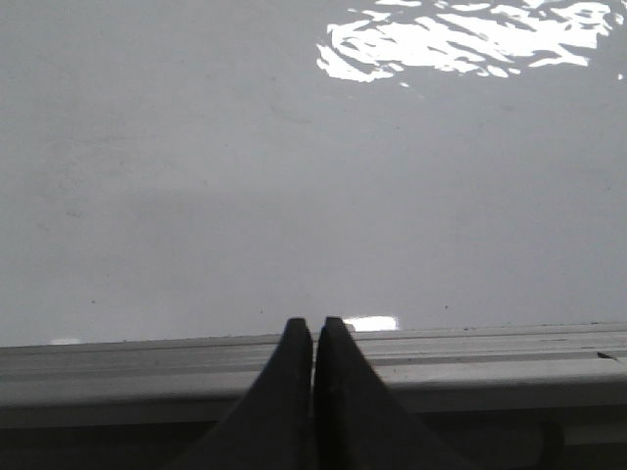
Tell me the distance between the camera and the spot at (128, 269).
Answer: 180 mm.
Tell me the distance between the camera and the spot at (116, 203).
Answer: 183 mm.
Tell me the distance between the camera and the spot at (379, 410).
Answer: 76 mm.
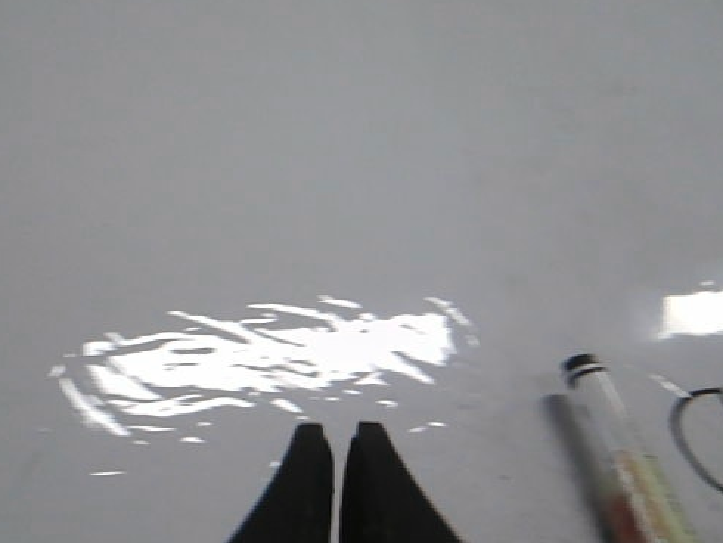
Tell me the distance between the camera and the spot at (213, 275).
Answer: 280 mm.
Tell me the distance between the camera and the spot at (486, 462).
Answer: 270 mm.
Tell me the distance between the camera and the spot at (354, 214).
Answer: 318 mm.
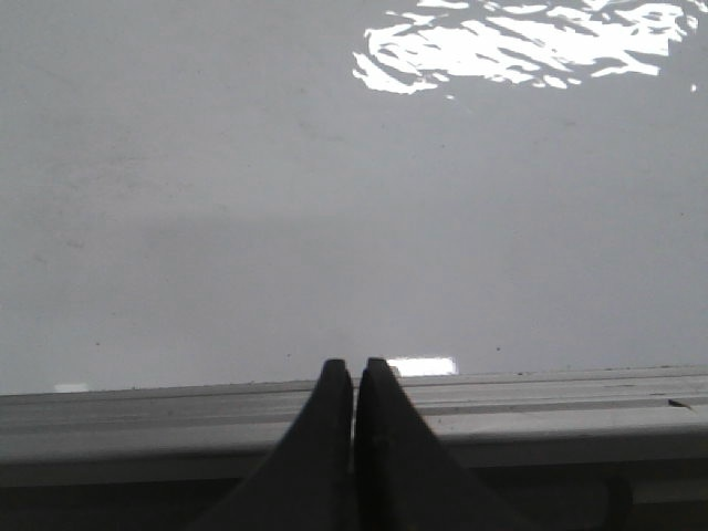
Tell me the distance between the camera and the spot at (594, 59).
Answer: 186 mm.
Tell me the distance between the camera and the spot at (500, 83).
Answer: 185 mm.
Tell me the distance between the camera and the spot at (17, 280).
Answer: 181 mm.
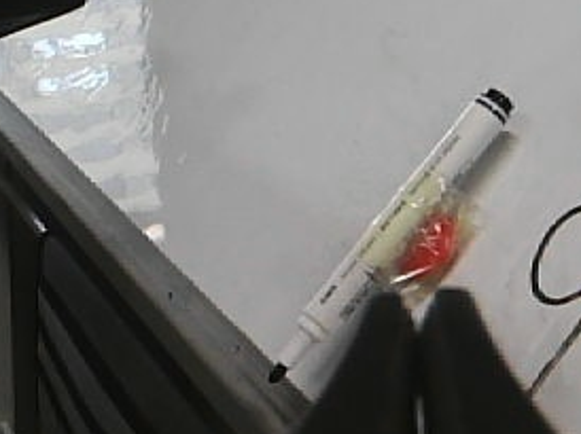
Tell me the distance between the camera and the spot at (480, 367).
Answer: 93 mm.
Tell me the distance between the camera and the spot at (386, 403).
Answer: 88 mm.
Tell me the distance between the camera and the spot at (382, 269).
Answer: 394 mm.
